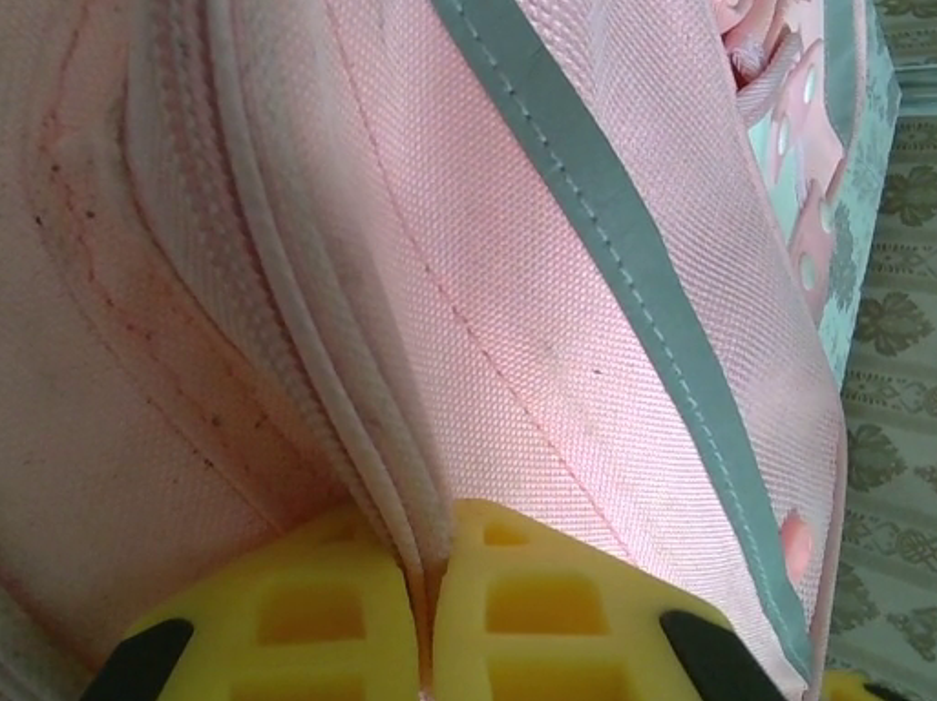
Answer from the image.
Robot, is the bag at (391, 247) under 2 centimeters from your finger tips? no
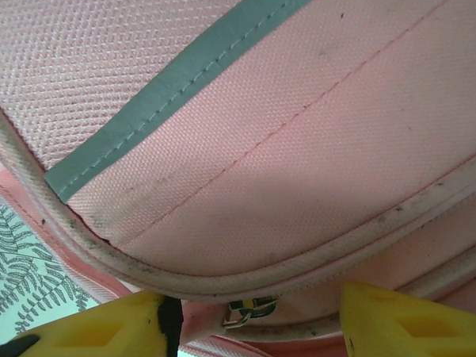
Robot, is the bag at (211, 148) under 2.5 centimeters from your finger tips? no
